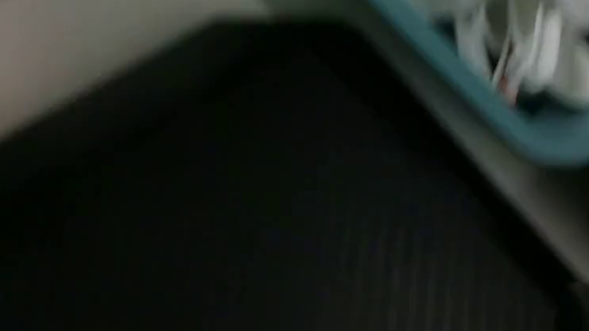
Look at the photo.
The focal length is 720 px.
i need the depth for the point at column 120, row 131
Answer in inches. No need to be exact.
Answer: 15 in, roughly.
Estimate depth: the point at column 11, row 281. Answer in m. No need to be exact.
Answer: Roughly 0.36 m from the viewpoint.
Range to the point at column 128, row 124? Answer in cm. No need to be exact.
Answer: Somewhere near 37 cm.
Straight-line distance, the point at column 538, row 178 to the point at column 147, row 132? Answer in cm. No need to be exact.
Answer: approx 21 cm
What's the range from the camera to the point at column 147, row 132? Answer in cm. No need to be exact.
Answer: The camera is 37 cm from the point at column 147, row 132.
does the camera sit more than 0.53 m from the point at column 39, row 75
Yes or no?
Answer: No
